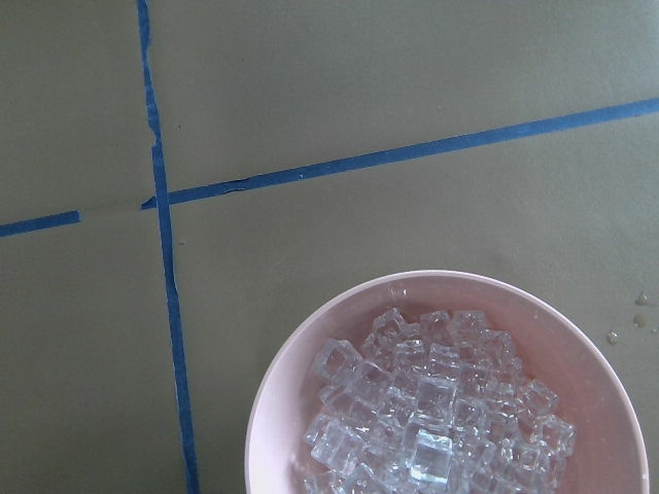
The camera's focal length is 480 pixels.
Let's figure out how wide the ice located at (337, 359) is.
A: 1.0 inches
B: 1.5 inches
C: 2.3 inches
A
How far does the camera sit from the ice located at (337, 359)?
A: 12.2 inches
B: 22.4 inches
A
